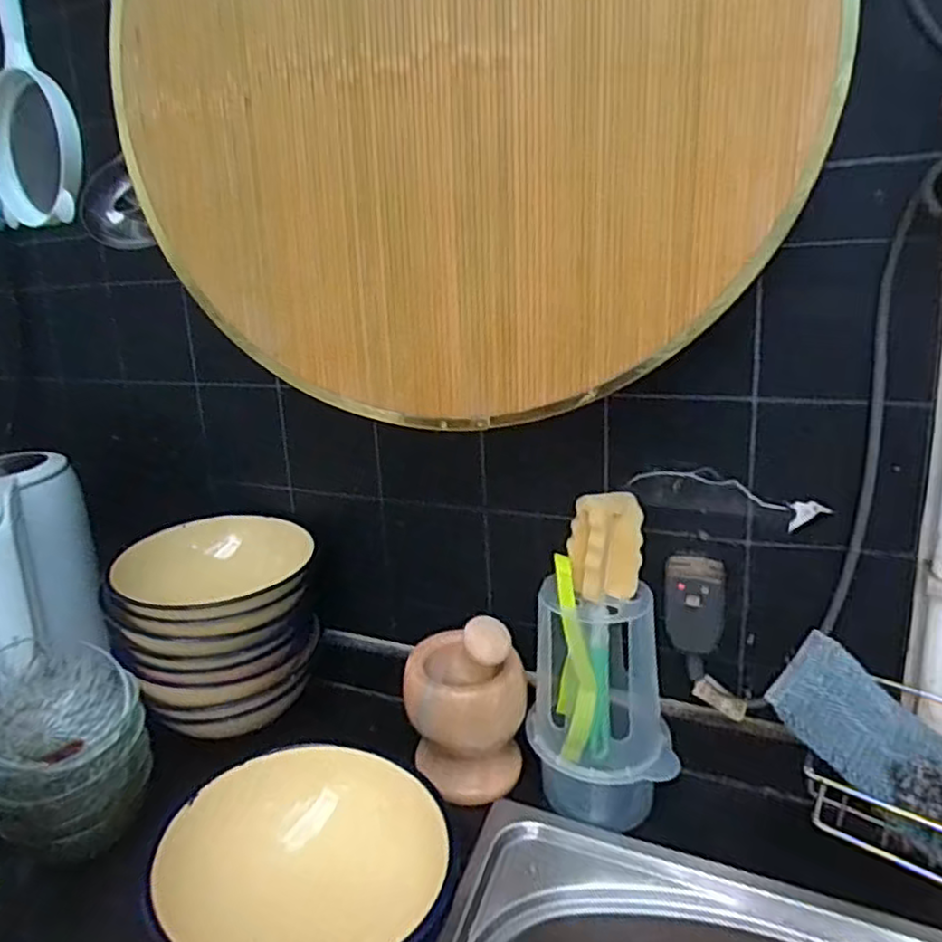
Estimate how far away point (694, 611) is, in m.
0.532
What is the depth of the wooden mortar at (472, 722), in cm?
59.8
